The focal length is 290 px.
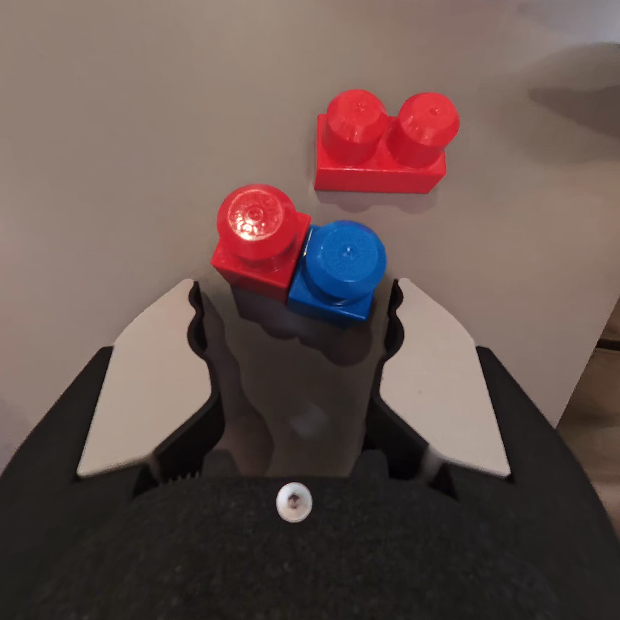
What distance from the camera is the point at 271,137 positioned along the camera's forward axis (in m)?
0.159

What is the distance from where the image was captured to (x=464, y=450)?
6.3cm

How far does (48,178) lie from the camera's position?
0.147m

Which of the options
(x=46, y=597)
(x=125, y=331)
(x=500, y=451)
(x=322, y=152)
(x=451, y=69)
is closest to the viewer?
(x=46, y=597)

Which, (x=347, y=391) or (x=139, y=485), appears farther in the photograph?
(x=347, y=391)

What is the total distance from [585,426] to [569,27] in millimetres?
246

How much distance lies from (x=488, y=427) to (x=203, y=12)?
250mm

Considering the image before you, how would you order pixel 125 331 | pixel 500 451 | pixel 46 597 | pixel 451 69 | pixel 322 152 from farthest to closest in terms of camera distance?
1. pixel 451 69
2. pixel 322 152
3. pixel 125 331
4. pixel 500 451
5. pixel 46 597

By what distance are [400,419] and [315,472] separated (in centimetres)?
8.7

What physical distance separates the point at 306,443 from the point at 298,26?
0.772ft

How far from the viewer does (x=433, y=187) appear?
6.36 inches

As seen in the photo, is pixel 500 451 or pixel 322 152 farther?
pixel 322 152

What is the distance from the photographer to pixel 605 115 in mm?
175

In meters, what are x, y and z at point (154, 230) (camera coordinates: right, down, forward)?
(-0.081, -0.042, 0.147)

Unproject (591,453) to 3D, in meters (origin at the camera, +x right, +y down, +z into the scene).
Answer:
(0.158, 0.080, 0.175)

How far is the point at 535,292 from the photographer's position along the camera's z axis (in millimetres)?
157

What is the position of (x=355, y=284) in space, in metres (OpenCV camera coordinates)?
(0.014, -0.008, 0.093)

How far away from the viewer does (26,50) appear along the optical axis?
0.509 feet

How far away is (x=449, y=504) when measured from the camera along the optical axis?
0.051 meters

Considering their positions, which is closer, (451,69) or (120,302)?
(120,302)

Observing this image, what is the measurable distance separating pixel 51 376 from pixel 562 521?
0.184 m

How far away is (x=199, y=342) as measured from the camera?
100mm
